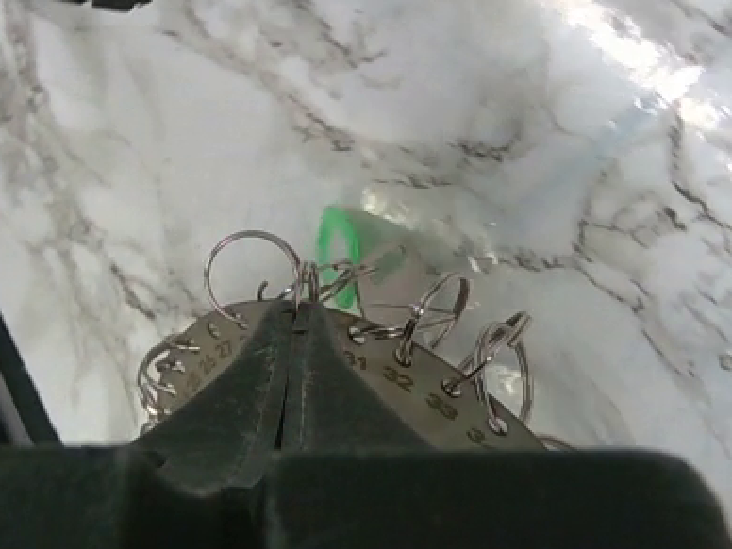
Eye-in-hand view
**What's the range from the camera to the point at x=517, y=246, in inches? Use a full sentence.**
The point at x=517, y=246 sits 8.2 inches from the camera.

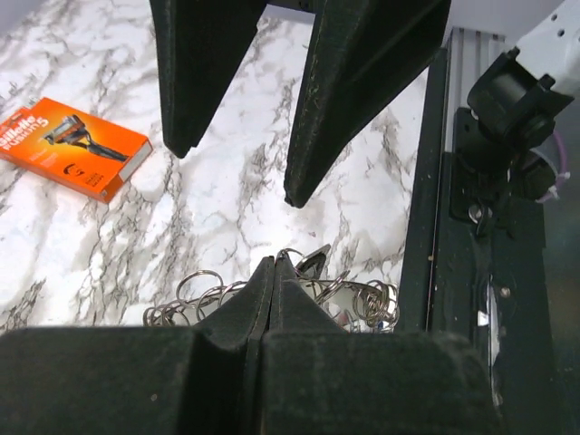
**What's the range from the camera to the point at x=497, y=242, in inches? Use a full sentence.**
The point at x=497, y=242 sits 16.6 inches from the camera.

